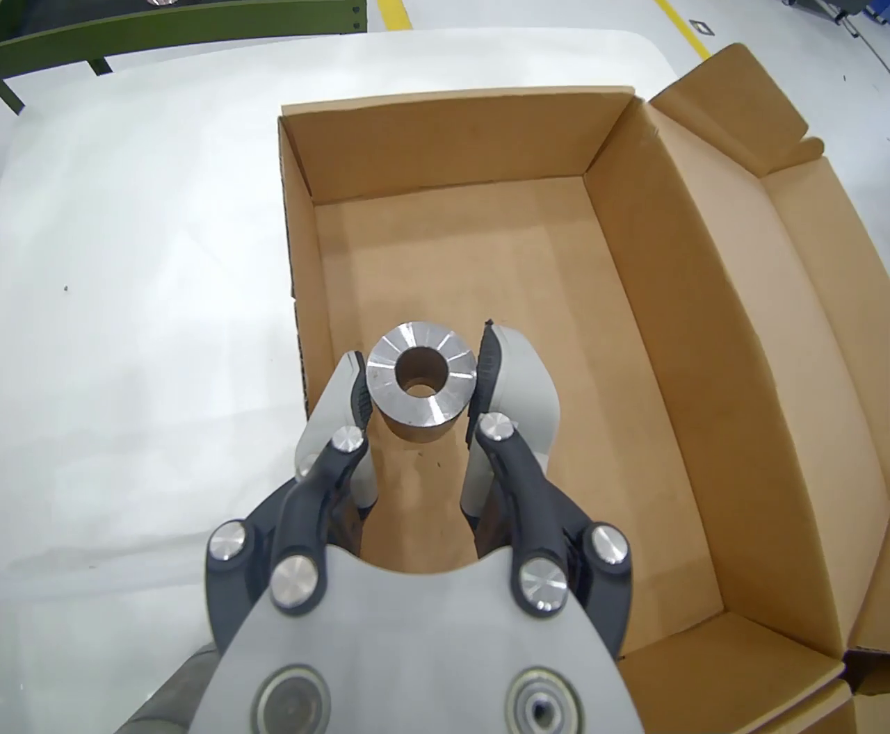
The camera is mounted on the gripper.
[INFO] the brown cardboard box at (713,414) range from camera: 6.9 in.
